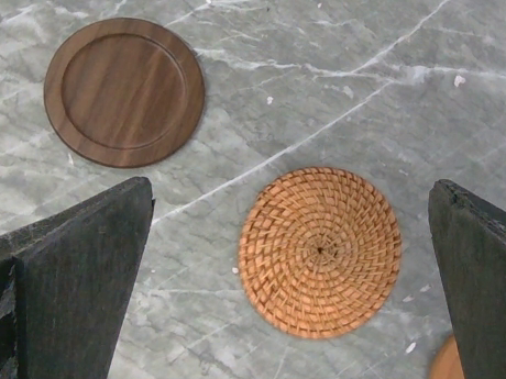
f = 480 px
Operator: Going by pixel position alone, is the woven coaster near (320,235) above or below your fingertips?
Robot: below
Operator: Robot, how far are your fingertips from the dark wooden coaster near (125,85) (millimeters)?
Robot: approx. 173 millimetres
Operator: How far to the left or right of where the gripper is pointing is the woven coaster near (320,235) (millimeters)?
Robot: right by 14 millimetres
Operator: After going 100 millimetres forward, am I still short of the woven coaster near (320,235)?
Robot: no
